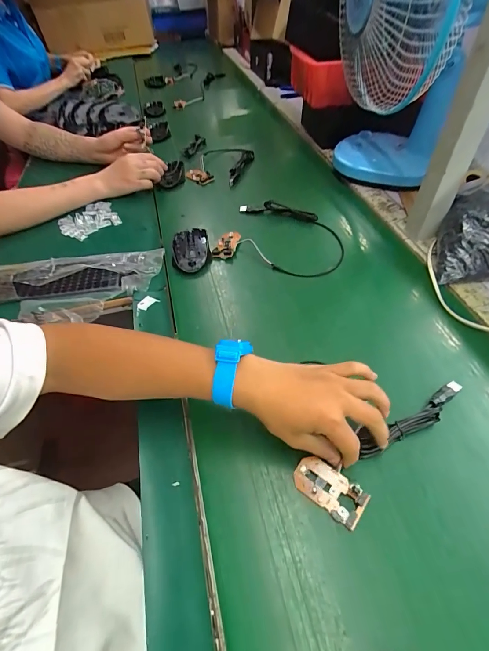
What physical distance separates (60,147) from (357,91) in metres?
0.69

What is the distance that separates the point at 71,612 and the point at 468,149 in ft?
2.39

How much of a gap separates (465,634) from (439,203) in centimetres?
52.9

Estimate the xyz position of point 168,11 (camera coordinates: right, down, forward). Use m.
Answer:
(-0.361, -1.499, 1.600)

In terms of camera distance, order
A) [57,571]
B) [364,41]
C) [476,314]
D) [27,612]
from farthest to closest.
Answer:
[364,41], [476,314], [57,571], [27,612]

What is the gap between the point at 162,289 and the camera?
20.40 inches

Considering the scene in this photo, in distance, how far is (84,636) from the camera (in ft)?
1.10

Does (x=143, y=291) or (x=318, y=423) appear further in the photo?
(x=143, y=291)

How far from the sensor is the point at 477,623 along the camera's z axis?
11.95 inches

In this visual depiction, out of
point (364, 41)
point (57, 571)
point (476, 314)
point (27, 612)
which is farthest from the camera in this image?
point (364, 41)

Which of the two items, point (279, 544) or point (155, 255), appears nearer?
point (279, 544)

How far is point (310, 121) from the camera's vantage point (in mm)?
926

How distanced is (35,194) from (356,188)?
2.133ft

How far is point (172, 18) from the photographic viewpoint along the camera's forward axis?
5.294ft

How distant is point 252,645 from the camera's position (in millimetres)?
270

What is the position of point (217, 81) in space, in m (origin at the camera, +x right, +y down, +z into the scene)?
(-0.105, -0.949, 1.308)

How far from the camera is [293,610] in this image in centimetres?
27.2

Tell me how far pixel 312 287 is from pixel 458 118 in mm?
289

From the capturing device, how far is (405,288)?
20.88 inches

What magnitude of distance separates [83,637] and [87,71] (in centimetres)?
151.7

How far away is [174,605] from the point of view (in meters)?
0.28

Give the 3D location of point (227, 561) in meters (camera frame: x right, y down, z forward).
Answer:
(-0.016, 0.222, 0.315)

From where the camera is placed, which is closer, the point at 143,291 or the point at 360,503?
the point at 360,503
